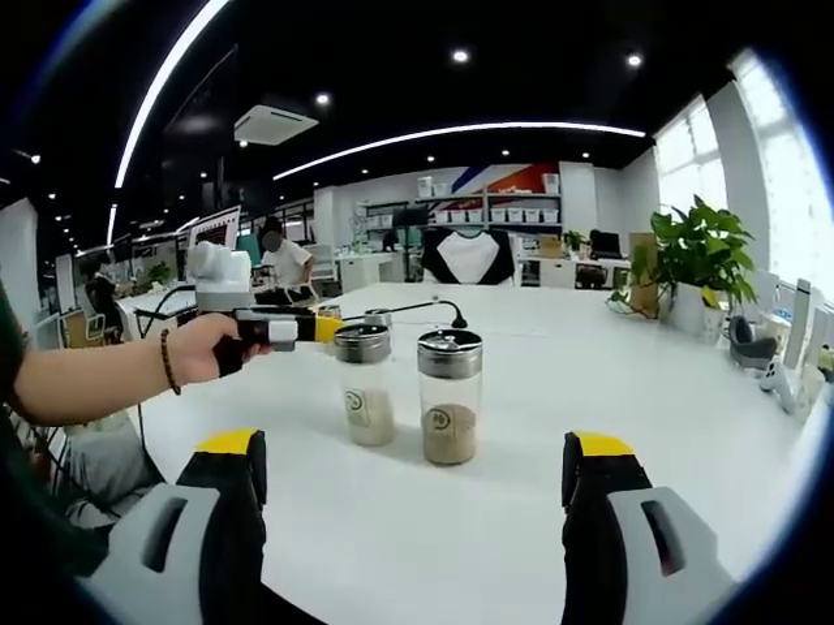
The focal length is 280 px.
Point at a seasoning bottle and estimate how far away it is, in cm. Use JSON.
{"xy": [450, 354], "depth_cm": 19.9}
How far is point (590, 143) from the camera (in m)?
3.511
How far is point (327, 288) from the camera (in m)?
3.953
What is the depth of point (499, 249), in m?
1.338
